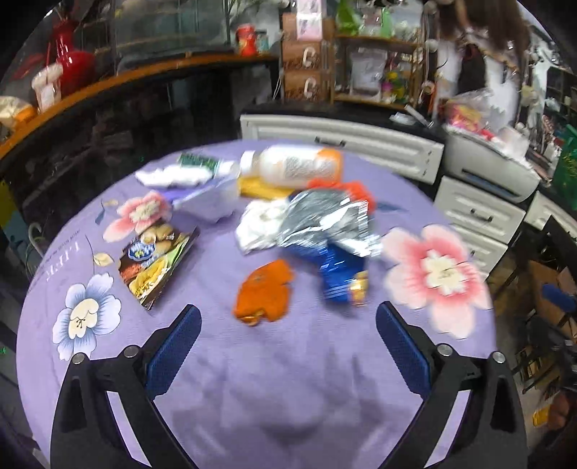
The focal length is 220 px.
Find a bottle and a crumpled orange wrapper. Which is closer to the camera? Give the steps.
Bottle: pixel (292, 166), depth ≈ 27.4 cm
Crumpled orange wrapper: pixel (263, 294), depth ≈ 18.2 cm
Depths: 18.2 < 27.4
Closer to the camera: crumpled orange wrapper
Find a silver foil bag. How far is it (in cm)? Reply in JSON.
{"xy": [325, 220], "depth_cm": 19.1}
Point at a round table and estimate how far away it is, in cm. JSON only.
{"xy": [216, 379], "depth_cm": 14.1}
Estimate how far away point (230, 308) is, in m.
0.189
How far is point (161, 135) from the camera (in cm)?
113.1
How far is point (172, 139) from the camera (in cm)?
121.5
